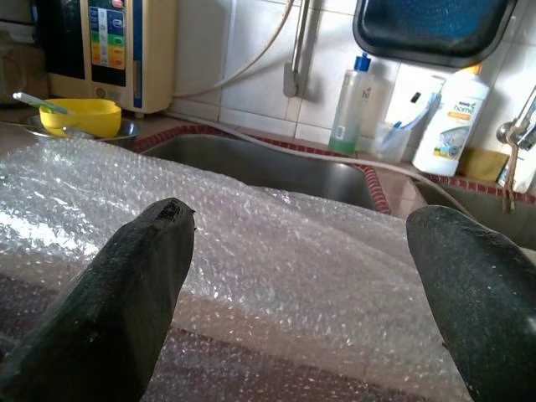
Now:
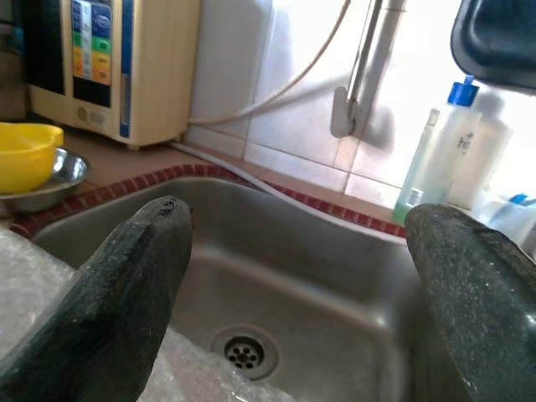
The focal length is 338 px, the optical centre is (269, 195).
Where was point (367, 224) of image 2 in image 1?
[313, 152]
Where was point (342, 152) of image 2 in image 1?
[290, 109]
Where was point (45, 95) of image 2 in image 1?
[65, 80]
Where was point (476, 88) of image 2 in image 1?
[370, 59]
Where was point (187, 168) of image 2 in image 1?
[184, 128]
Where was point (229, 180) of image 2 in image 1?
[215, 135]
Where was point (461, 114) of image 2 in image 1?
[363, 76]
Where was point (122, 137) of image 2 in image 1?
[136, 108]
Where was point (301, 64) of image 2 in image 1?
[258, 48]
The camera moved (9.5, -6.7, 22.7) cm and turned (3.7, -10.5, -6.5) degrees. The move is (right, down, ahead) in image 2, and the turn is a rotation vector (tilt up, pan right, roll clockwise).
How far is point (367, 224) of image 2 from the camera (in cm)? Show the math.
Same point in image 1: (313, 152)
Lens distortion: small
Corrected for the turn = (313, 152) rotated by (-3.7, 10.5, 6.5) degrees = (381, 182)
Disparity in y = 182 - 224 = -42 px
Pixels from centre = 182 - 195 = -13 px
Depth = (focal length · move down - pixels from centre · move ahead) / disparity = (338 · (-6.7) - (-13) · 22.7) / (-42) = (-2264.6 - (-295.1)) / (-42) = -1969.5 / (-42) = 46.9 cm
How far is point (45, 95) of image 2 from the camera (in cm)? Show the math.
Same point in image 1: (65, 80)
Lens distortion: small
Corrected for the turn = (65, 80) rotated by (-3.7, 10.5, 6.5) degrees = (156, 95)
Disparity in x = 156 - 45 = 111 px
Pixels from centre = 156 - 269 = -113 px
Depth = (focal length · move right - pixels from centre · move ahead) / disparity = (338 · 9.5 - (-113) · 22.7) / 111 = (3211 - (-2565.1)) / 111 = 5776.1 / 111 = 52.0 cm
